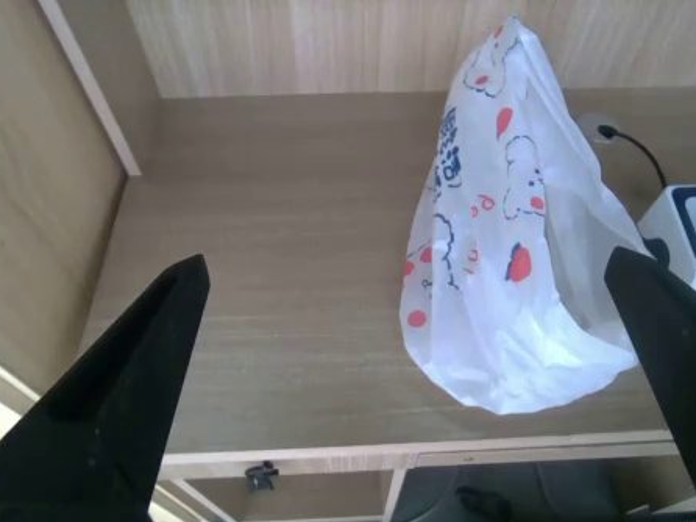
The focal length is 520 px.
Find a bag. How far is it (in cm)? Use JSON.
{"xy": [514, 233], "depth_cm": 39.0}
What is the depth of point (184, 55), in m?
0.634
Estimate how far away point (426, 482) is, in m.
1.111
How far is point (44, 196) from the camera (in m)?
0.466
